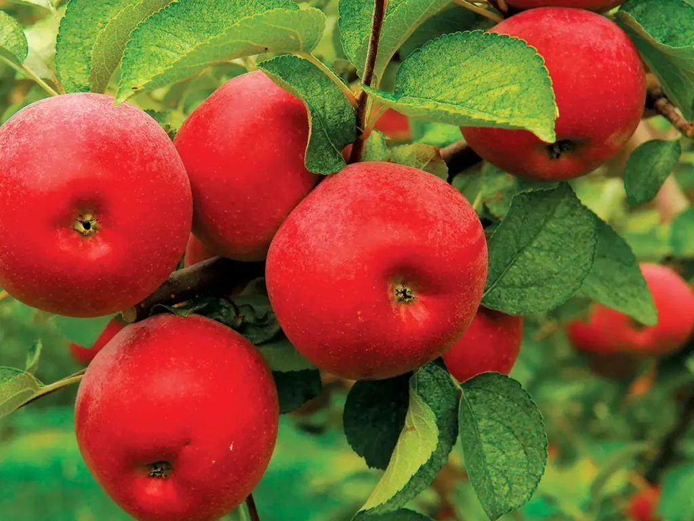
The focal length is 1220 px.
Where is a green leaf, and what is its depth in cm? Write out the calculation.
Position in the image: (476, 83)
Edge pixels: (365, 87), (552, 91)
Size in the image = sqrt((552 - 365)^2 + (91 - 87)^2) = 187 px
Real size: about 5.9 cm
Distance from the camera = focal length * real size / size in the image = 1220 * 5.9 / 187 = 38.5 cm
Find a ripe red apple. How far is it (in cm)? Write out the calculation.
Position in the image: (377, 271)
Edge pixels: (290, 340), (465, 200)
Size in the image = sqrt((465 - 290)^2 + (340 - 200)^2) = 224 px
Real size: about 7.5 cm
Distance from the camera = focal length * real size / size in the image = 1220 * 7.5 / 224 = 40.8 cm
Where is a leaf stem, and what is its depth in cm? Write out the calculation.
Position in the image: (331, 77)
Edge pixels: (301, 53), (356, 102)
Size in the image = sqrt((356 - 301)^2 + (102 - 53)^2) = 74 px
Real size: about 2.5 cm
Distance from the camera = focal length * real size / size in the image = 1220 * 2.5 / 74 = 41.2 cm
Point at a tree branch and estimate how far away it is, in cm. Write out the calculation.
Position in the image: (198, 283)
Edge pixels: (123, 313), (261, 262)
Size in the image = sqrt((261 - 123)^2 + (313 - 262)^2) = 147 px
Real size: about 5.8 cm
Distance from the camera = focal length * real size / size in the image = 1220 * 5.8 / 147 = 48.1 cm
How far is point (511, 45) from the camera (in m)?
0.382
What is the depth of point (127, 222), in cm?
40.9
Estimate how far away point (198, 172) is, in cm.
44.6
